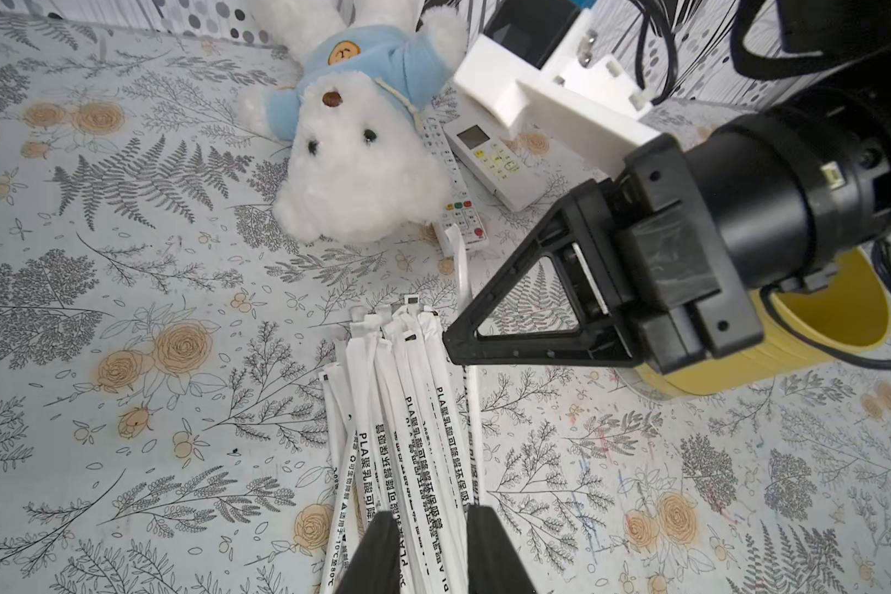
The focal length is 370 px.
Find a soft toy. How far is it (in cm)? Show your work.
Pixel: (365, 180)
Edges: (353, 22), (353, 241)
Span in pixels = 241 - 22 = 219 px
Real span: about 18.4 cm
Distance from the camera = focal length * real span / span in pixels = 370 * 18.4 / 219 = 31.1 cm
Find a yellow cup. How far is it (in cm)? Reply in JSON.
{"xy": [844, 315], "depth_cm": 27.1}
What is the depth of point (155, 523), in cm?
23.7
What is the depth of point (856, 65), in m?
0.121
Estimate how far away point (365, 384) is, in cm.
28.6
